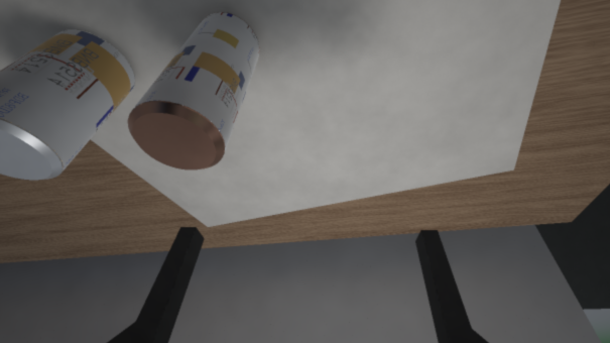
<question>What advance is still needed to bring the fingertips level with the can at 57,102?</question>
<answer>roughly 9.8 cm</answer>
<question>how much further forward from the jaw tips to the can at 198,95</question>
<answer>roughly 6.8 cm</answer>
<question>Would moving the gripper 2 cm in its pointing direction leave it still before pixel 188,167? Reply YES or NO.</question>
<answer>YES</answer>
<question>Determine whether the gripper is lined up with the can at 198,95 to a tolerance of 3 cm. Reply YES or NO.</question>
<answer>NO</answer>
<question>Which direction, left or right, aligns the end effector with the can at 57,102?</question>
<answer>left</answer>
<question>Sideways adjustment for pixel 207,164?</question>
<answer>left: 6.7 cm</answer>
